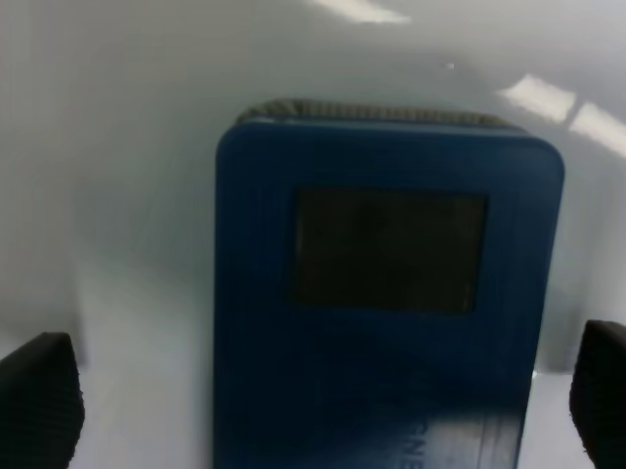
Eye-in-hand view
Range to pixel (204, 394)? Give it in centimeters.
approx. 12.8 cm
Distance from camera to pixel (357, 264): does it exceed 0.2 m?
no
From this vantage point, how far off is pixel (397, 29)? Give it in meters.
approx. 0.113 m
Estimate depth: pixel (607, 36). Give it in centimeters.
approx. 11.3 cm
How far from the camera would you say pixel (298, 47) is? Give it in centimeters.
approx. 11.3 cm
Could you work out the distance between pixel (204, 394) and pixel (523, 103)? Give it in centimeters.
approx. 8.8 cm
